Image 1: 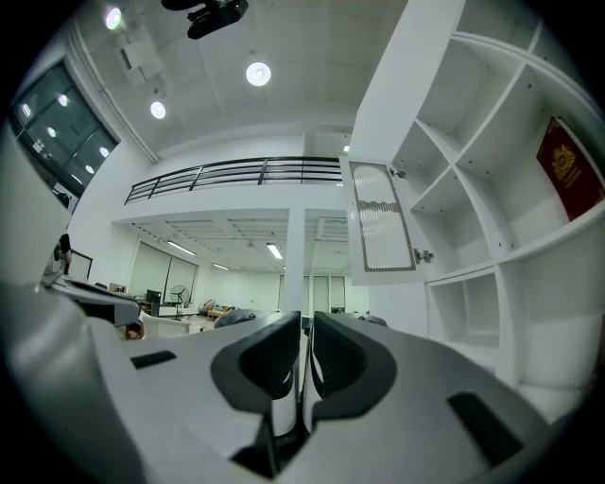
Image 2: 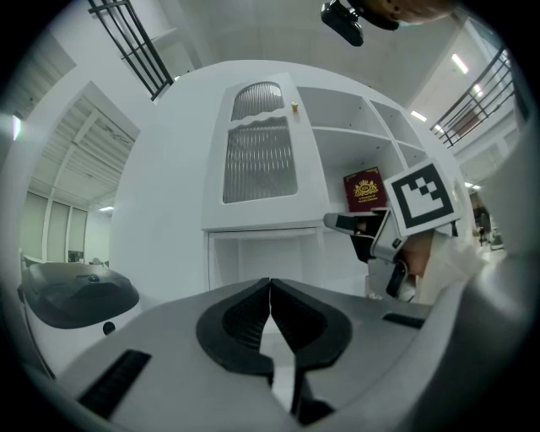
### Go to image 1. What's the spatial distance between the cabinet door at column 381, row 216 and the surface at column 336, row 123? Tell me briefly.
The distance is about 12.3 feet.

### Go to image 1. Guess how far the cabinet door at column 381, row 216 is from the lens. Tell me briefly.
1.8 feet from the camera.

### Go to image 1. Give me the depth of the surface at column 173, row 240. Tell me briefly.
About 12.1 feet from the camera.

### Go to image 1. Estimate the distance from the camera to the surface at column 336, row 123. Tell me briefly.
Somewhere near 9.6 feet.

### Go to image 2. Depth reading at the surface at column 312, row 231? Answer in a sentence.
The camera is 1.0 feet from the surface at column 312, row 231.

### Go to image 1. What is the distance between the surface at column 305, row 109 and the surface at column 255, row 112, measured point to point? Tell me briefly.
Looks like 4.6 feet.

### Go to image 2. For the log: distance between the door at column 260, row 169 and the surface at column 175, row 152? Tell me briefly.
approx 2.5 feet

